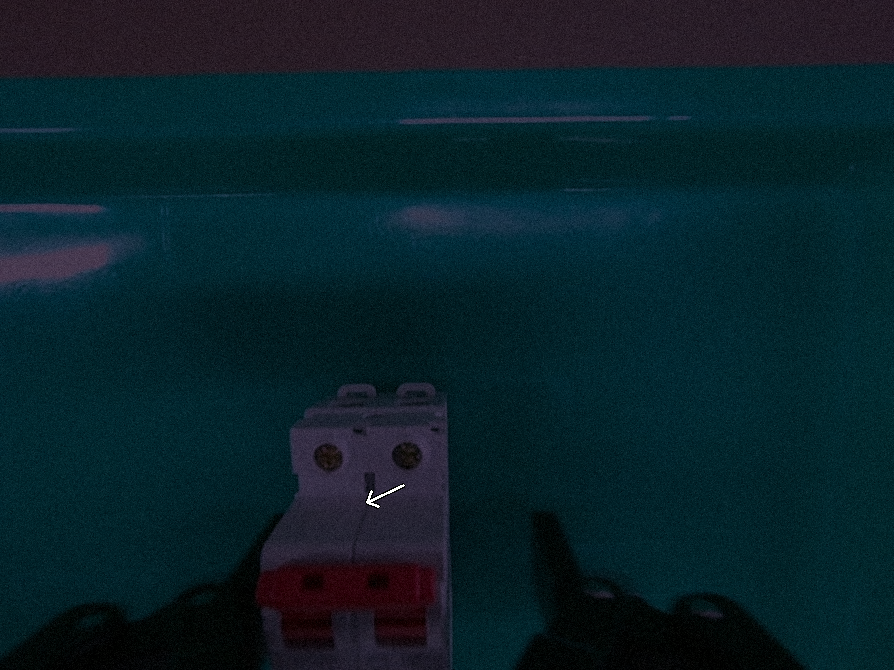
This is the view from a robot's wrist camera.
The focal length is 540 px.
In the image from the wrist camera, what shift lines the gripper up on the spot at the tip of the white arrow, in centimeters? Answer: Just 0.9 centimeters to the left and 2.6 centimeters up.
